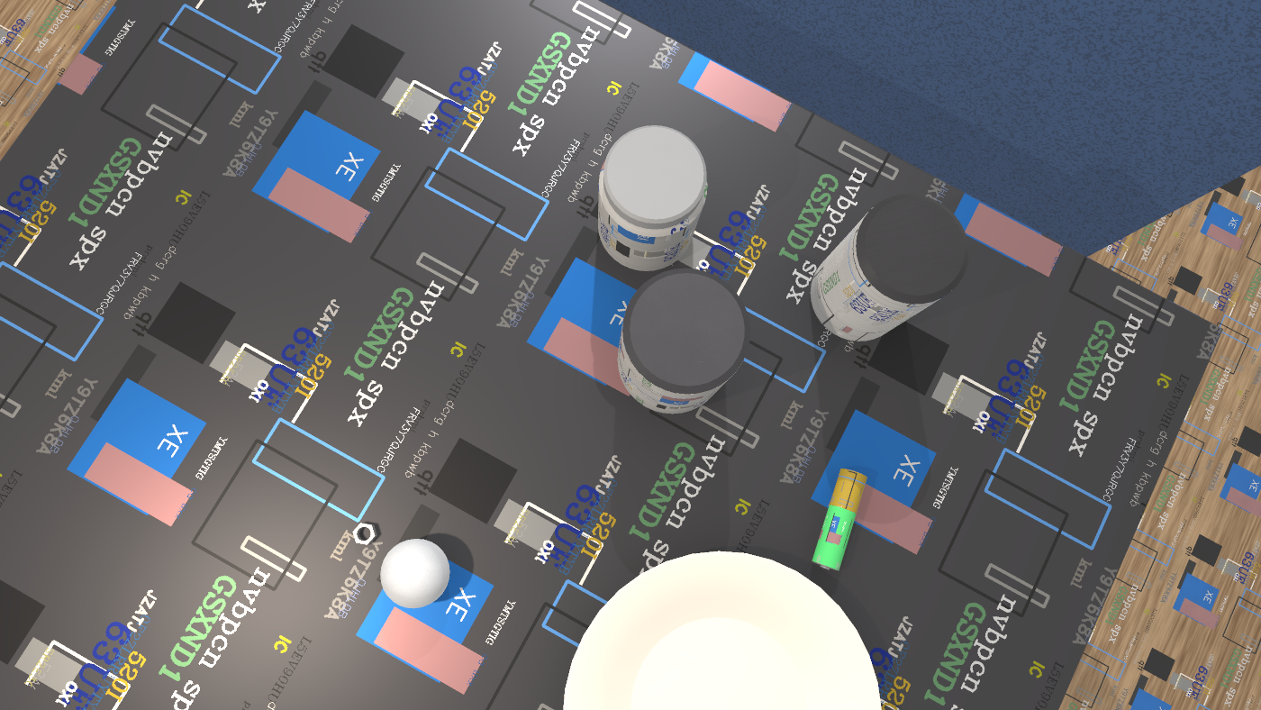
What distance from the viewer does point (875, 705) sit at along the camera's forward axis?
58.0 centimetres

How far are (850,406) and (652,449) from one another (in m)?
0.140

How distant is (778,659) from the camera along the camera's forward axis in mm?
600

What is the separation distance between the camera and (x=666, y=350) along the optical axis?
52.5 centimetres

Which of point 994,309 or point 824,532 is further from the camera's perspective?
point 994,309

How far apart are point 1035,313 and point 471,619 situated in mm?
442

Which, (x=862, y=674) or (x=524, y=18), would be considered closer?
(x=862, y=674)

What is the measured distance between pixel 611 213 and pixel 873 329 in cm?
18.7

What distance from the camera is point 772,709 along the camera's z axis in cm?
59.5

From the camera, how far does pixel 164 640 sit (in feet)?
1.938

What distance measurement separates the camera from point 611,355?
63.5cm

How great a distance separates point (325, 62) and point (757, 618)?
491mm

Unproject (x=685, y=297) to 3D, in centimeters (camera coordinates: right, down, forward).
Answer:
(3.2, -3.3, 53.1)

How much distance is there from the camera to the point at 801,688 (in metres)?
0.598

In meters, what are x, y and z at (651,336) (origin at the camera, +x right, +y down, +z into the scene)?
(0.012, -0.011, 0.526)

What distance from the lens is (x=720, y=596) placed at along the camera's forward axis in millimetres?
601

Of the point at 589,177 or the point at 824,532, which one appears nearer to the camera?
the point at 824,532

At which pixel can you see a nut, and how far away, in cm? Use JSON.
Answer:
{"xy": [358, 531], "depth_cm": 60.2}
